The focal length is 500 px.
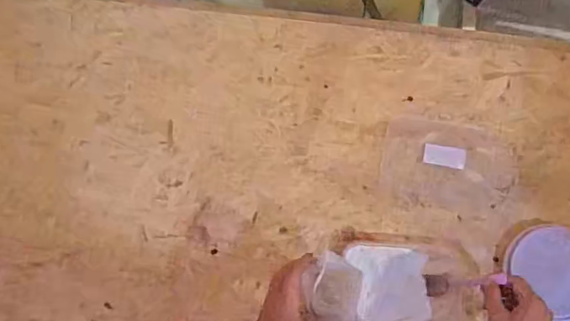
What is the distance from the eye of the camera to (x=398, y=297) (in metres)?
0.703

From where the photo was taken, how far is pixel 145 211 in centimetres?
81.1

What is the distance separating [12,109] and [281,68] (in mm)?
434

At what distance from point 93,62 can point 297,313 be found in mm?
559

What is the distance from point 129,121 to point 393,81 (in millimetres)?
427

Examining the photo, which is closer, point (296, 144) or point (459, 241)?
point (459, 241)

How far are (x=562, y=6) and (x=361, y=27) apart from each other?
40.71 inches

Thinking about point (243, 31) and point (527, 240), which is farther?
point (243, 31)

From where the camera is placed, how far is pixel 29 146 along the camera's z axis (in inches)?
34.46

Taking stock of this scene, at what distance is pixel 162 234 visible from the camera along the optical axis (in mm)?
800

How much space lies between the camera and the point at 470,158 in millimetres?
754

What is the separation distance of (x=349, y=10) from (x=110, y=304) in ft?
3.274

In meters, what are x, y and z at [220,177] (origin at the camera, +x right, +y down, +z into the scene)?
(-0.094, 0.027, 0.803)

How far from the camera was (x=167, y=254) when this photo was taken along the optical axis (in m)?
0.794

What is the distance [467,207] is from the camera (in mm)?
736

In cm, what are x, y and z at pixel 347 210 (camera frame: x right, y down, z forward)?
(9.8, 7.6, 75.9)

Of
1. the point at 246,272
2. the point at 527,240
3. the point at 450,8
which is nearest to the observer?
the point at 527,240

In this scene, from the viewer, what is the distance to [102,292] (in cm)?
80.1

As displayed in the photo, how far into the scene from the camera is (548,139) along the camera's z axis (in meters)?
0.740

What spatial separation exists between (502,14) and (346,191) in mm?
1235

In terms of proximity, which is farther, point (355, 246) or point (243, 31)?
point (243, 31)

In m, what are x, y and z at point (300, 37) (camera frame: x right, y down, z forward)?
(0.030, -0.204, 0.850)

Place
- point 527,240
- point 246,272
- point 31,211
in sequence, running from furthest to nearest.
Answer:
point 31,211 → point 246,272 → point 527,240
